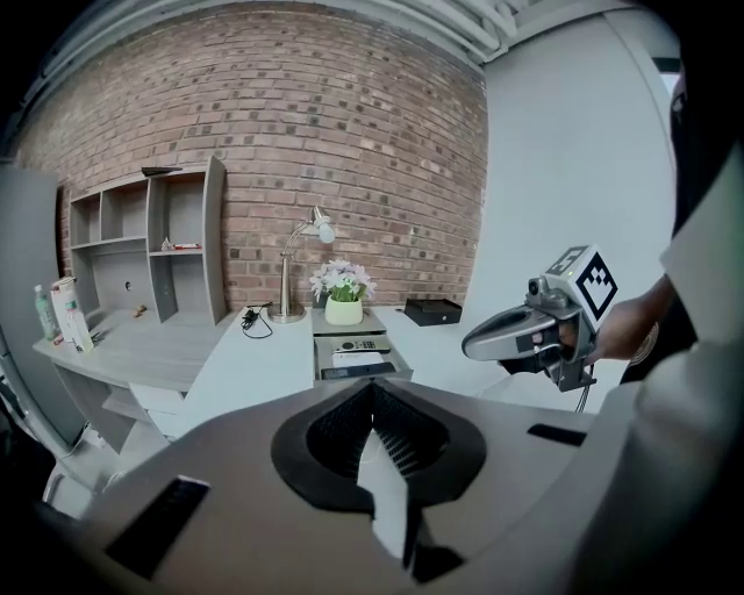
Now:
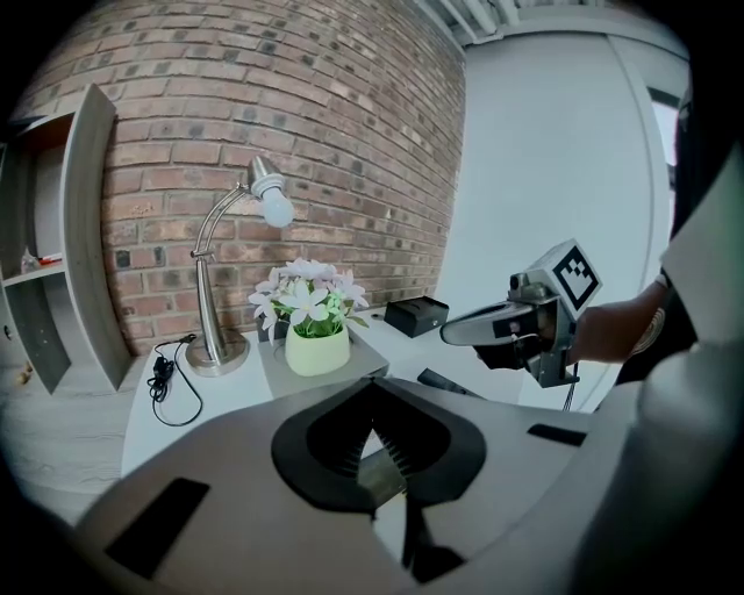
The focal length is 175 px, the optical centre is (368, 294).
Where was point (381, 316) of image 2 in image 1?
[402, 310]
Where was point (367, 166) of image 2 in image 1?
[392, 198]
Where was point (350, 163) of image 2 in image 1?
[378, 197]
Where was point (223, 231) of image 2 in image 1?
[298, 243]
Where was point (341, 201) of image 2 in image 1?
[373, 224]
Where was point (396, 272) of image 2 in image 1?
[422, 278]
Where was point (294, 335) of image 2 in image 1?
[330, 301]
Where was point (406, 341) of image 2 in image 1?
[416, 329]
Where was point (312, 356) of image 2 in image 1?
[340, 315]
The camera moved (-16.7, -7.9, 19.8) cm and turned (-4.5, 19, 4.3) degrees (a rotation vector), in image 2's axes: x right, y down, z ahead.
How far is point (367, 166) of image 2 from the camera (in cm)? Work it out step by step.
Same point in image 1: (392, 198)
Lens distortion: too large to triangulate
Depth ≈ 51.5 cm
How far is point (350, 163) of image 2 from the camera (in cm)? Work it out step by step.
Same point in image 1: (378, 197)
Lens distortion: too large to triangulate
Depth ≈ 47.4 cm
